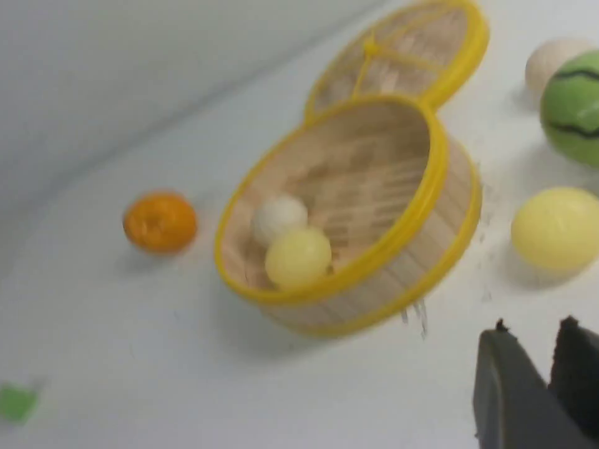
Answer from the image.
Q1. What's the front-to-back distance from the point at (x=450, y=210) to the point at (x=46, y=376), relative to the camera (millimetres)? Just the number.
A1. 228

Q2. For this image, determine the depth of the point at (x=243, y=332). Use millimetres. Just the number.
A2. 461

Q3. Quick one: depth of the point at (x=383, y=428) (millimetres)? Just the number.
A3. 346

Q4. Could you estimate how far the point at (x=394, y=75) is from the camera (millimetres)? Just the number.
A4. 494

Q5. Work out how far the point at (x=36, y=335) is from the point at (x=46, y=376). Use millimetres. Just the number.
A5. 80

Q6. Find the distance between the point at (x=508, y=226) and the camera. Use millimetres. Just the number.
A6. 375

